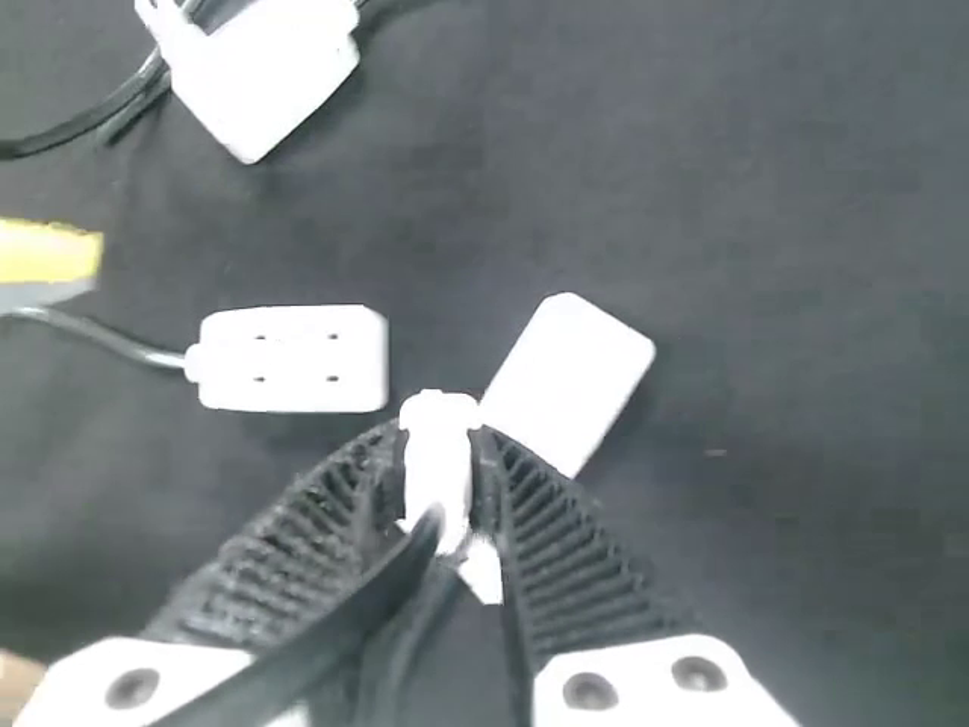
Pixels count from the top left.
Along the camera's viewing axis, the plain white block seen at (x=568, y=380) is 18.3 centimeters out.
Side to side, the width of the outlet socket seen at (x=289, y=359) is about 3.0 centimeters.
In terms of distance to the camera, between the small white plug seen at (x=436, y=462) and the outlet socket seen at (x=289, y=359) the larger belongs to the outlet socket.
Based on the photo, the length of the outlet socket seen at (x=289, y=359) is estimated at 5.9 centimeters.
